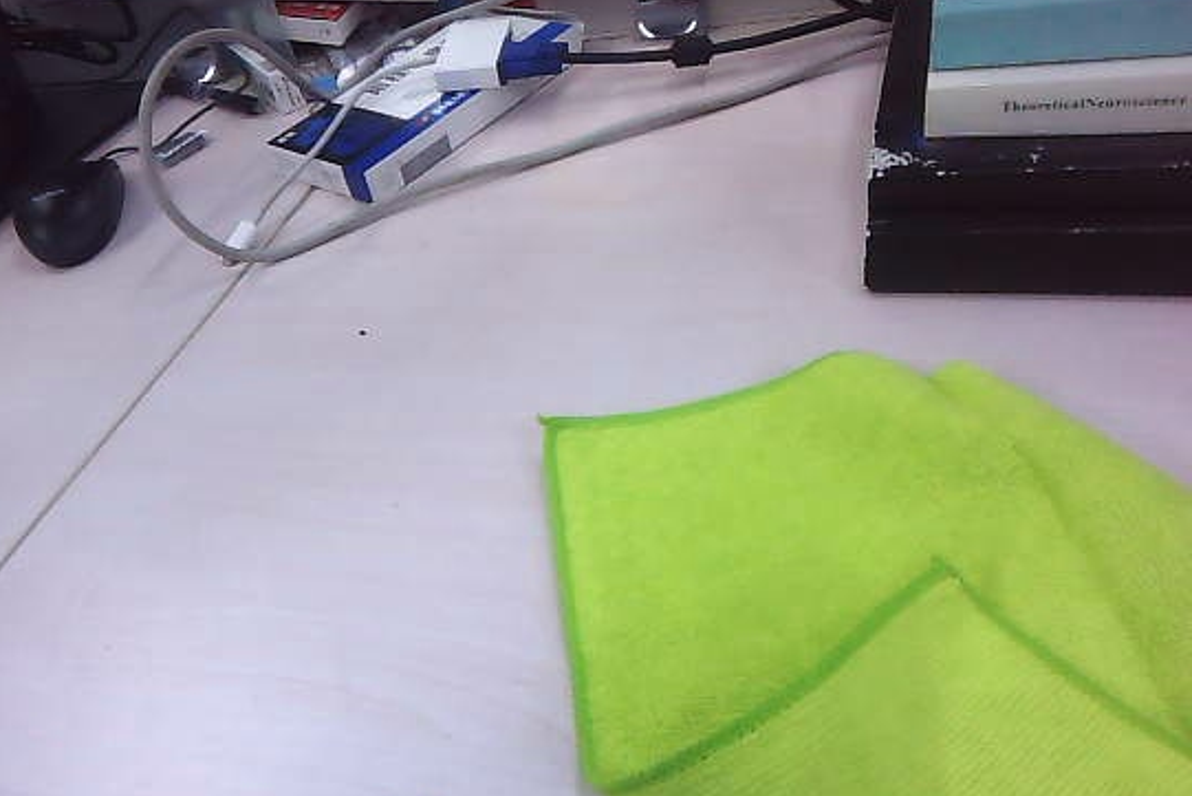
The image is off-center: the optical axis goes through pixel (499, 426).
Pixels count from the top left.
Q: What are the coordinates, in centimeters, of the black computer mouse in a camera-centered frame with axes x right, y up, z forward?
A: -25.6, 12.8, 59.8
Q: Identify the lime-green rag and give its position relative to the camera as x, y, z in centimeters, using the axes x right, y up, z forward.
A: 13.7, -3.7, 29.9
